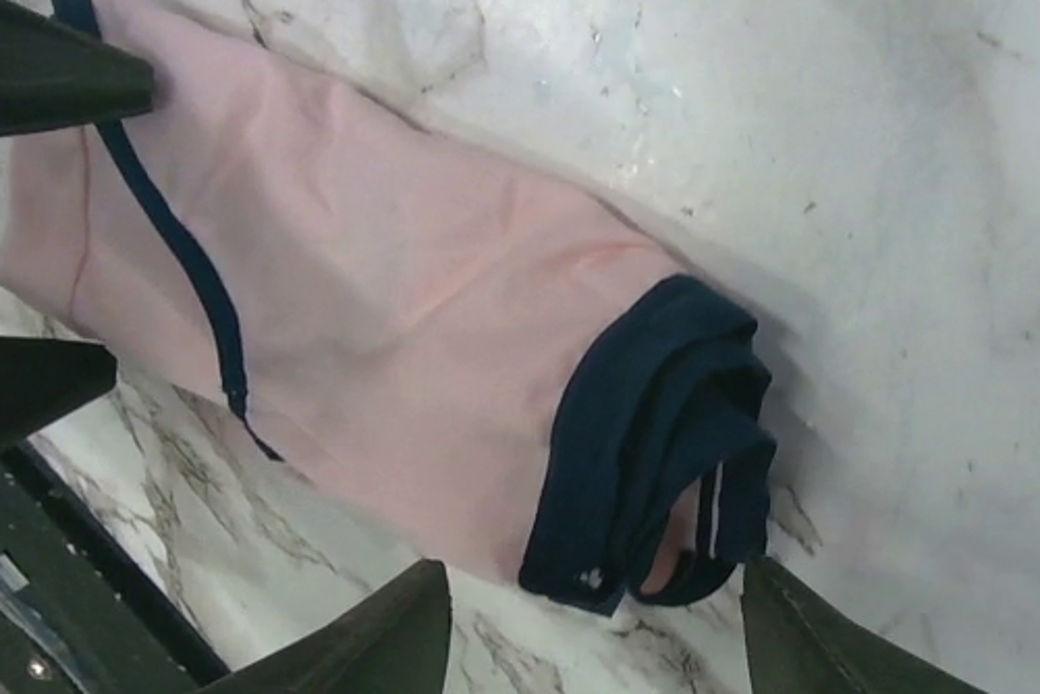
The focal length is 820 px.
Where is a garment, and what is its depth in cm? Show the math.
Location: (424, 318)
Edge pixels: (313, 482), (464, 147)
Apparent size = √((464 - 313)² + (482 - 147)²) = 367 px
Actual size ≈ 8.1 cm
Depth = focal length · actual size / apparent size = 820 · 8.1 / 367 = 18.1 cm
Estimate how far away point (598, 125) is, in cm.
16.1
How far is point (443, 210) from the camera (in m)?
0.172
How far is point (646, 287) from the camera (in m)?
0.156
